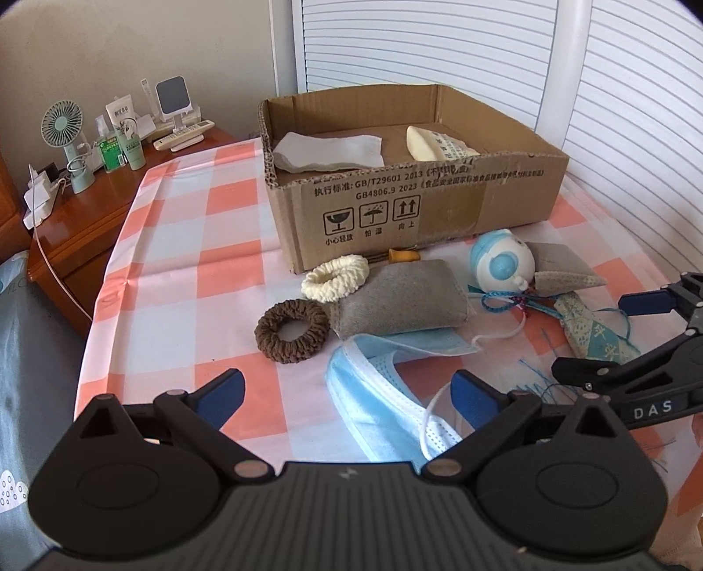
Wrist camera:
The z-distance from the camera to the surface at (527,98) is 41.0 centimetres.
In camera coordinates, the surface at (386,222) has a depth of 22.4 centimetres.
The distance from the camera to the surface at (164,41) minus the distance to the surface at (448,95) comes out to 18.1 centimetres.
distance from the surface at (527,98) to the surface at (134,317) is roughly 60.9 centimetres
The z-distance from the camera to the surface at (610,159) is 32.2 centimetres.
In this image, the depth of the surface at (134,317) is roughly 21.6 centimetres.
